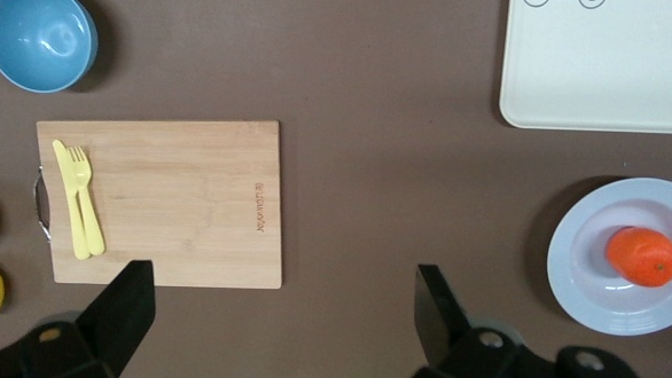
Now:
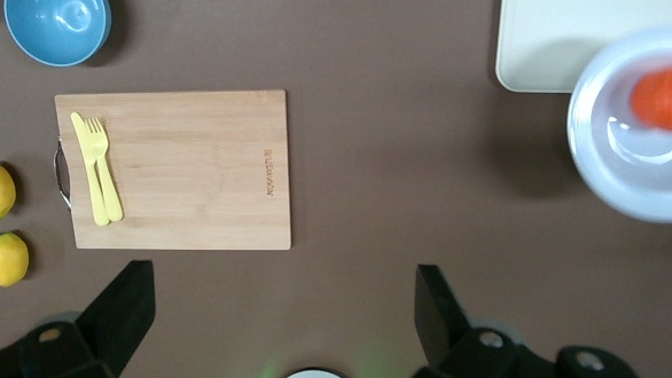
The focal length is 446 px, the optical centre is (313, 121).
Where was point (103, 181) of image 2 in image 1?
[85, 212]
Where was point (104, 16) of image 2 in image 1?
[90, 41]
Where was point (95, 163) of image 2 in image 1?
[77, 193]
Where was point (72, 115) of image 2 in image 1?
[54, 142]
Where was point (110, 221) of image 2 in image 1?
[91, 255]
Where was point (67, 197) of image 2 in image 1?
[46, 228]
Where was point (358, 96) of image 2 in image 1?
[355, 129]
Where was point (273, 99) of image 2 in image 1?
[265, 130]
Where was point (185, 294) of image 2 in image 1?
[168, 333]
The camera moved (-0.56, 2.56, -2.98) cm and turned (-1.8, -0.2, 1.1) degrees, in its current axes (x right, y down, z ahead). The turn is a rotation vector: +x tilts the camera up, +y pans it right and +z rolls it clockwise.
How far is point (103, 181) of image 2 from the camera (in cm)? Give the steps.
Match in image 1: (85, 212)
Lens distortion: small
With the camera's turn undone = (85, 212) rotated by (1.8, 0.2, -1.1) degrees = (90, 202)
Disparity in y = 202 - 181 = 21 px
Pixels from centre = 202 - 121 = 81 px
Depth = (focal length * move down - pixels from centre * move ahead) / disparity = (446 * 2.56 - 81 * (-2.98)) / 21 = (1141.76 - (-241.38)) / 21 = 1383.14 / 21 = 65.9 cm
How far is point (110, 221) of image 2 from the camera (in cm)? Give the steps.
Match in image 1: (91, 255)
Lens distortion: small
With the camera's turn undone = (91, 255) rotated by (1.8, 0.2, -1.1) degrees = (97, 244)
Disparity in y = 244 - 221 = 23 px
Pixels from centre = 244 - 121 = 123 px
Depth = (focal length * move down - pixels from centre * move ahead) / disparity = (446 * 2.56 - 123 * (-2.98)) / 23 = (1141.76 - (-366.54)) / 23 = 1508.3 / 23 = 65.6 cm
